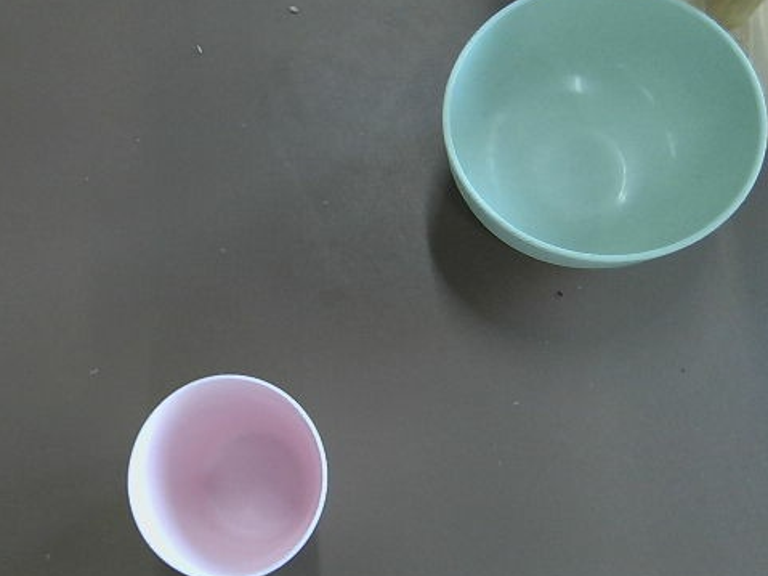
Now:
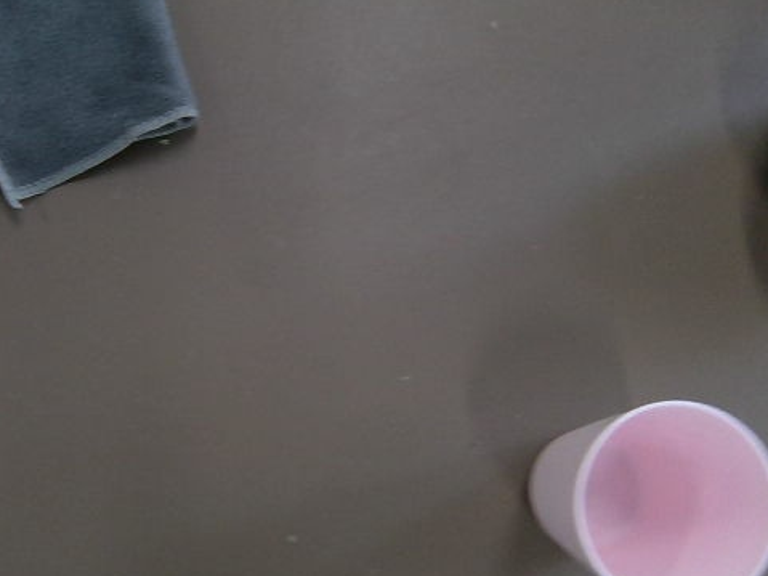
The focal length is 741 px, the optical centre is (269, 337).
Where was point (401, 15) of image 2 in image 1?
[121, 40]
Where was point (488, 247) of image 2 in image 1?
[181, 248]
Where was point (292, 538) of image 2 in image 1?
out of view
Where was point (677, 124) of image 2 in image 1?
[370, 128]
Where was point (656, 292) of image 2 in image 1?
[339, 288]
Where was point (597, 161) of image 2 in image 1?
[290, 165]
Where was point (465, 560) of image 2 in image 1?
[135, 548]
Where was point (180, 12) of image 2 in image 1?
out of view
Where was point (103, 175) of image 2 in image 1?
out of view
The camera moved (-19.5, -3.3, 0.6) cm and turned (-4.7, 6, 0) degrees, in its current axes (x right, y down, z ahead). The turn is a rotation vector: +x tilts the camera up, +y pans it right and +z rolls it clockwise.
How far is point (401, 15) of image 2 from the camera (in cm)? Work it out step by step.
Same point in image 1: (121, 40)
Lens distortion: small
With the camera's turn undone = (121, 40) rotated by (4.7, -6, 0) degrees = (31, -43)
Disparity in x = 31 - 401 = -370 px
Pixels from centre = 31 - 269 = -238 px
Depth = (focal length * move right - pixels from centre * move ahead) / disparity = (741 * (-19.5) - (-238) * 0.6) / (-370) = (-14449.5 - (-142.8)) / (-370) = -14306.7 / (-370) = 38.7 cm
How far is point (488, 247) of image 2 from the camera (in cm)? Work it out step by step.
Same point in image 1: (181, 248)
Lens distortion: small
With the camera's turn undone = (181, 248) rotated by (4.7, -6, 0) degrees = (99, 183)
Disparity in x = 99 - 488 = -389 px
Pixels from centre = 99 - 269 = -170 px
Depth = (focal length * move right - pixels from centre * move ahead) / disparity = (741 * (-19.5) - (-170) * 0.6) / (-389) = (-14449.5 - (-102)) / (-389) = -14347.5 / (-389) = 36.9 cm
